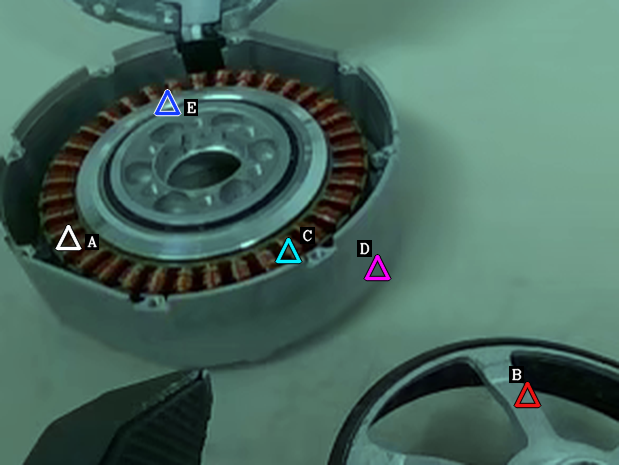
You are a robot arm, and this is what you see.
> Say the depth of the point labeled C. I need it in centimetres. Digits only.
18.6
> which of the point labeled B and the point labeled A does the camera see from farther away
point labeled A
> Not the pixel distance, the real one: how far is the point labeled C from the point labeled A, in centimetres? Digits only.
5.1
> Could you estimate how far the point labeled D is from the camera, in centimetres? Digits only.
19.4
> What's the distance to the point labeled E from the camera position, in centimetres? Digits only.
22.2
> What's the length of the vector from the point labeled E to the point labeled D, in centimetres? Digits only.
7.2
